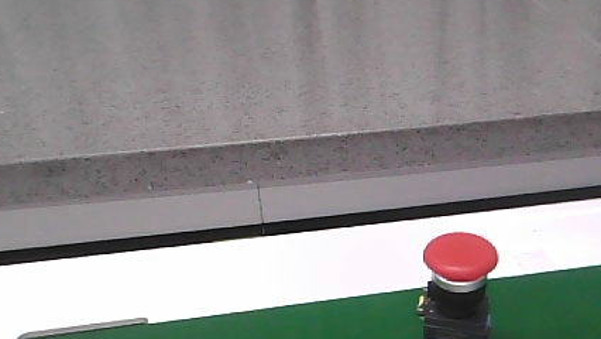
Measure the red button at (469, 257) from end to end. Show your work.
Actual size ≈ 3.7 cm
Endpoints: (423, 257), (497, 257)
Apparent size = 497 - 423 = 74 px
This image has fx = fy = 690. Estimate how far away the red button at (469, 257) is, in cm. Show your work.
Distance from the camera = focal length * actual size / apparent size = 690 * 3.7 / 74 = 34.5 cm
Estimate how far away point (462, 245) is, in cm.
36.1
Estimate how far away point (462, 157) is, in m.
0.616
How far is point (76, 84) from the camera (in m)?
0.697
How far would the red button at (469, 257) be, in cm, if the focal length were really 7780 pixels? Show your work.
Distance from the camera = focal length * actual size / apparent size = 7780 * 3.7 / 74 = 389.0 cm
